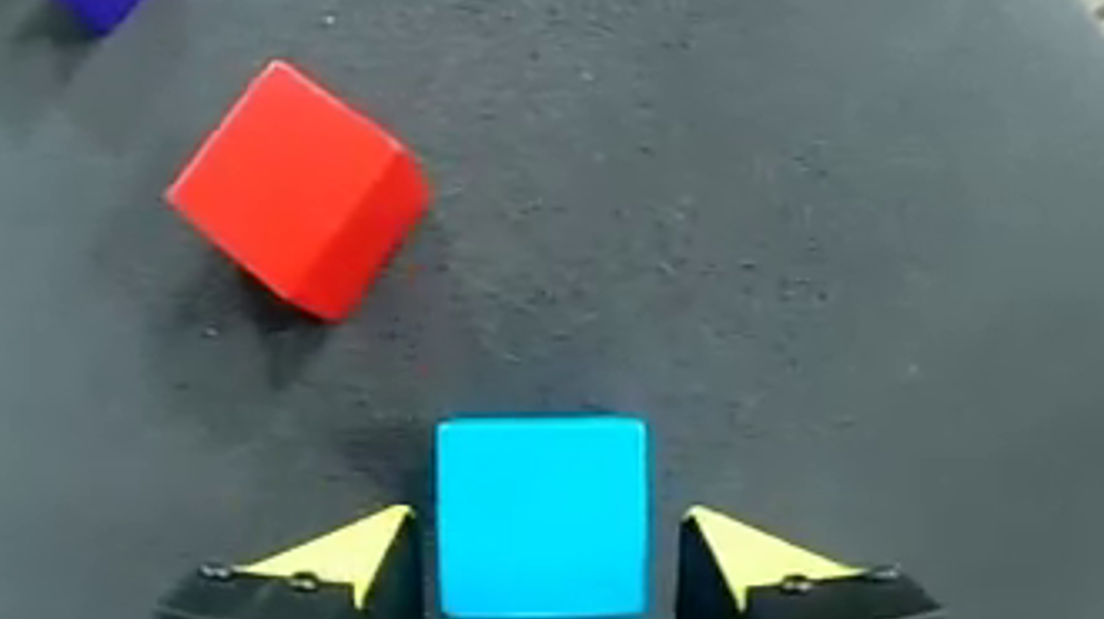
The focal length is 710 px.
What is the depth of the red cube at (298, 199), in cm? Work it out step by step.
Real size ≈ 3.1 cm
Edge pixels: (245, 271), (362, 115)
Apparent size = √((362 - 245)² + (271 - 115)²) = 195 px
Depth = focal length × real size / apparent size = 710 × 3.1 / 195 = 11.3 cm
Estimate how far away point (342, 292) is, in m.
0.12
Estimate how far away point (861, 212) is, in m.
0.14
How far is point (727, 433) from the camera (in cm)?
12.9
